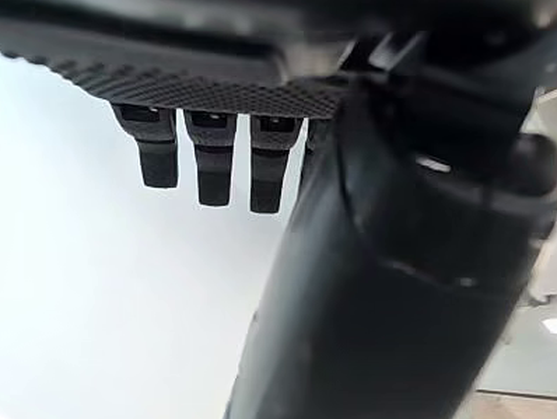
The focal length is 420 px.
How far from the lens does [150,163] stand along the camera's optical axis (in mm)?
161

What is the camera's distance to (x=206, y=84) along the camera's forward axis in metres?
0.081

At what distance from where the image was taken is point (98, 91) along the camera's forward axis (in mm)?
91

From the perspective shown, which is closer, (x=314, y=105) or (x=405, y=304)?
(x=405, y=304)

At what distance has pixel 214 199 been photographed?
18.6 cm

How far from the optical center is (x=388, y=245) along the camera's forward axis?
5.3 cm

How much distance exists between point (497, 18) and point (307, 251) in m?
0.037

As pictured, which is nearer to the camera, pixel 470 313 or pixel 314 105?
pixel 470 313

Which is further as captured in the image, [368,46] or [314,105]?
[314,105]

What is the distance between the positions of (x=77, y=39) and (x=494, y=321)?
0.069 metres

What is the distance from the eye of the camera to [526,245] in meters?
0.052

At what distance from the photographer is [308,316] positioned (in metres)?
0.061

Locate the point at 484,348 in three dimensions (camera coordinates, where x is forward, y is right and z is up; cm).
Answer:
(5.8, 2.8, -1.9)

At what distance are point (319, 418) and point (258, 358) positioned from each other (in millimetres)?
14

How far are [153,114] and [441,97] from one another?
0.094m

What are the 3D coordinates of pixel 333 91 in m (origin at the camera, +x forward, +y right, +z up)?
(0.076, 0.010, 0.021)

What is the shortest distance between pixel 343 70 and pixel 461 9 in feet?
0.070

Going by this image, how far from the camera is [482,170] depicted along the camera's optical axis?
53 millimetres

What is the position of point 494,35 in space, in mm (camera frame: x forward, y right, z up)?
(50, 25, 20)

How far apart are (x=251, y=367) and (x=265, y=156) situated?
9.3 cm

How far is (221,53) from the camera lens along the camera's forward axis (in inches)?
2.33
